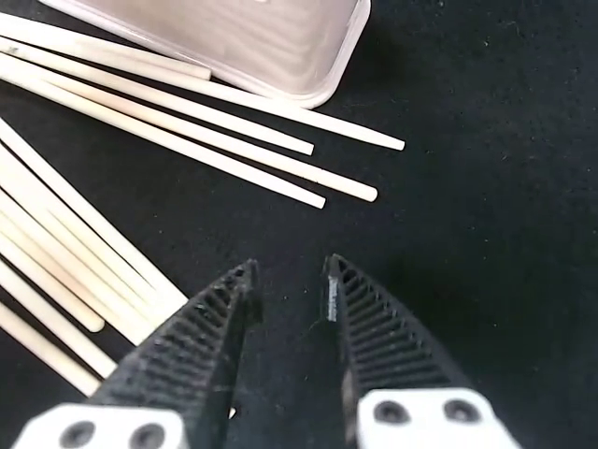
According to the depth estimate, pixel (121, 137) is 17.4 centimetres from the camera.
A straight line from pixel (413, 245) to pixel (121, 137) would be 12.7 centimetres long.
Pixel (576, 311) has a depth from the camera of 17.2 centimetres.
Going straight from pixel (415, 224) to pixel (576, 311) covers 7.3 centimetres.
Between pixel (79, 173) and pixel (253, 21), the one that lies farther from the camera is pixel (79, 173).
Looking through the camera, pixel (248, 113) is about 17.8 centimetres away.
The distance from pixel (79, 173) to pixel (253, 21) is 9.0 centimetres.
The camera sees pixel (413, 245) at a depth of 17.3 centimetres.
